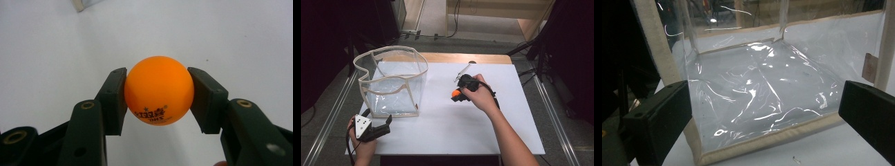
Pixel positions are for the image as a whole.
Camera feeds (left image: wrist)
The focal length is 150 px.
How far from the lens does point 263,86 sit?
18.0 centimetres

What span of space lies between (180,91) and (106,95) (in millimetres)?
40

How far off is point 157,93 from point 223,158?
14.7 cm

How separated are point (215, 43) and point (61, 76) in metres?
0.211

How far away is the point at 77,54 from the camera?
20.9cm

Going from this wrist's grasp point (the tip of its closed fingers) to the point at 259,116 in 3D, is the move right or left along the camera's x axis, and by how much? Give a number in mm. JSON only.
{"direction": "right", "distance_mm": 40}

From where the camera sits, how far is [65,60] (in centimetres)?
20.9

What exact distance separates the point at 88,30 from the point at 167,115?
0.183 meters

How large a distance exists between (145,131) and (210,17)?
0.171 meters

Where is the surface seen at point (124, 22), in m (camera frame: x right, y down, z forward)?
(-0.030, -0.085, 0.209)

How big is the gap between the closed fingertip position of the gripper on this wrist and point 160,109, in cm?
3.0

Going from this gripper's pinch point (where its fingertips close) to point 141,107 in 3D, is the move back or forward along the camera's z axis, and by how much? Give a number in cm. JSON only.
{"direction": "back", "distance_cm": 2.7}

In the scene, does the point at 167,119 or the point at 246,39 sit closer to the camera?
the point at 167,119

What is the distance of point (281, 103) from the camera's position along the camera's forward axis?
6.90 inches

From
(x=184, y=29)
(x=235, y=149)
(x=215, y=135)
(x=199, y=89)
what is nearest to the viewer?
(x=235, y=149)

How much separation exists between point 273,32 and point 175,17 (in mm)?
125

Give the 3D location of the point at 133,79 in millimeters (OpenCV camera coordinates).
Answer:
(-8, -2, 89)

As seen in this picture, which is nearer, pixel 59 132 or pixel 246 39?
pixel 59 132

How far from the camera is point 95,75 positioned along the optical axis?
201 millimetres

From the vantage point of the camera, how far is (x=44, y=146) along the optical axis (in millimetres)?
64

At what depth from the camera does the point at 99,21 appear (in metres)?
0.213

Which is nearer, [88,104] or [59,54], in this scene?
[88,104]

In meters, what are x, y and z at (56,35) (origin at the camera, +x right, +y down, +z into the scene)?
(-0.130, -0.069, 0.216)

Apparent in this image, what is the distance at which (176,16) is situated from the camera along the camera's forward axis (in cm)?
20.4

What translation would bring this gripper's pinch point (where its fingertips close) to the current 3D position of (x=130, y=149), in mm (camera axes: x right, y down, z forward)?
(-28, 73, 71)

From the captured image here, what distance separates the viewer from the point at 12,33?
22.4 cm

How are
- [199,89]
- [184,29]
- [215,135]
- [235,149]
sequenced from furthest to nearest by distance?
1. [184,29]
2. [215,135]
3. [199,89]
4. [235,149]
